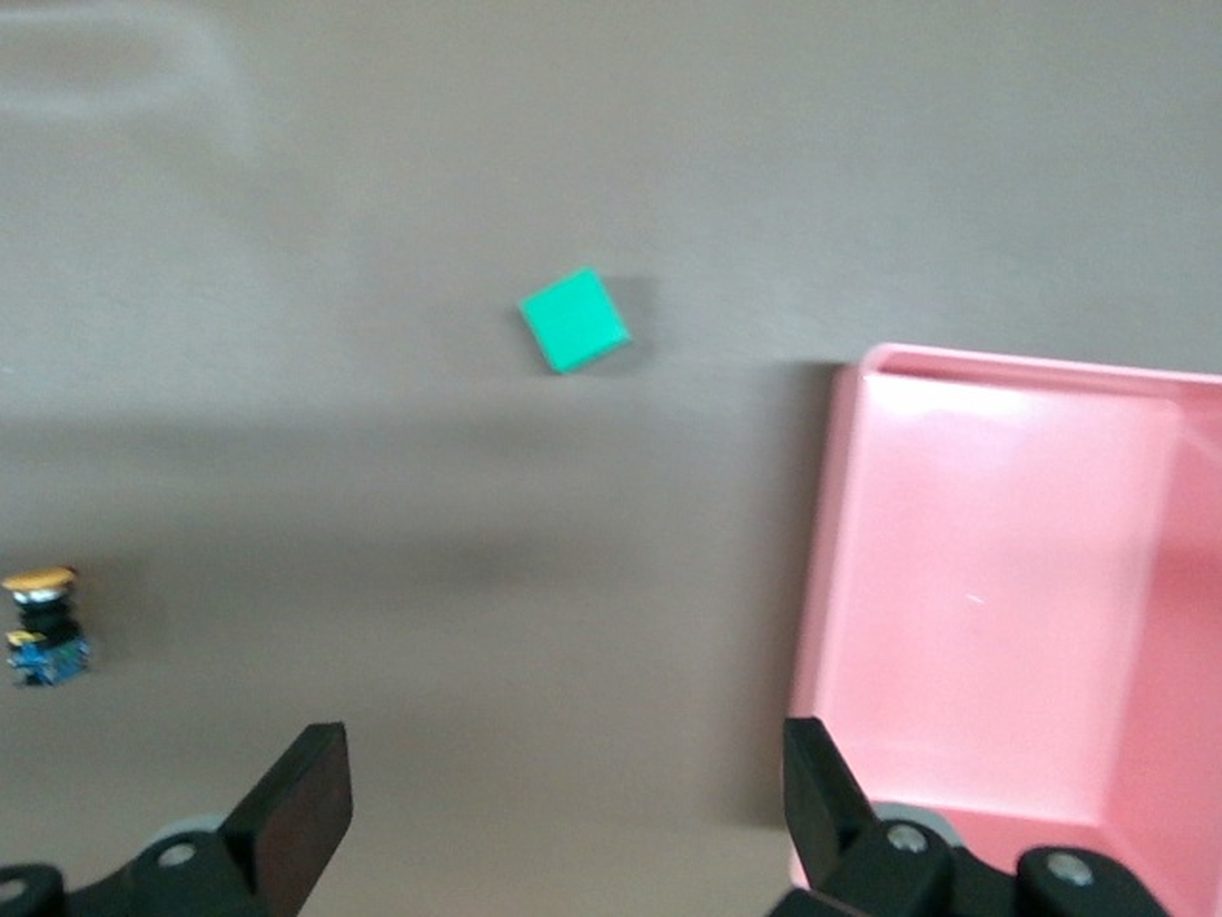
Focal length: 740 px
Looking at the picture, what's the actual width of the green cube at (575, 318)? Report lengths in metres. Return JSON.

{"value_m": 0.050}

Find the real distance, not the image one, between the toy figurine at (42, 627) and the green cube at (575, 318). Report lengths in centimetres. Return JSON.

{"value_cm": 43.4}

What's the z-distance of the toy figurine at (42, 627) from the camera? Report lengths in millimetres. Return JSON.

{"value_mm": 513}

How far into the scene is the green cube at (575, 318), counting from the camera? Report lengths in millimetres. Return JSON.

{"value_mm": 442}

